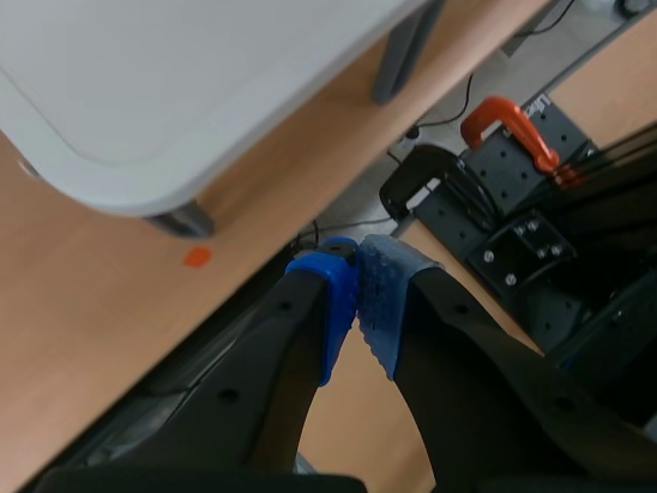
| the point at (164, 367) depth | 59 cm |
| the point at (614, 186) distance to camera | 33 cm |
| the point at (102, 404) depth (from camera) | 45 cm |
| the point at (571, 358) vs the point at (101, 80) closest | the point at (101, 80) |
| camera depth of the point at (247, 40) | 27 cm |
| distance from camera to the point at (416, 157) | 49 cm |
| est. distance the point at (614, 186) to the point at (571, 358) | 21 cm |
